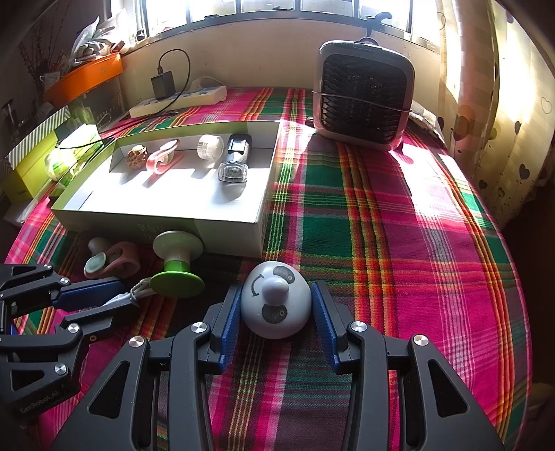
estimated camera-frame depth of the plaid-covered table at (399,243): 0.15 m
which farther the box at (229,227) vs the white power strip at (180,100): the white power strip
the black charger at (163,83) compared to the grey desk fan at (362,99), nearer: the grey desk fan
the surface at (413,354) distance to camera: 0.06 m
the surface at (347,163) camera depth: 0.21 m
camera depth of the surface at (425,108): 0.39 m
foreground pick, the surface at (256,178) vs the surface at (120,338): the surface at (120,338)
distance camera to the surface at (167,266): 0.11 m
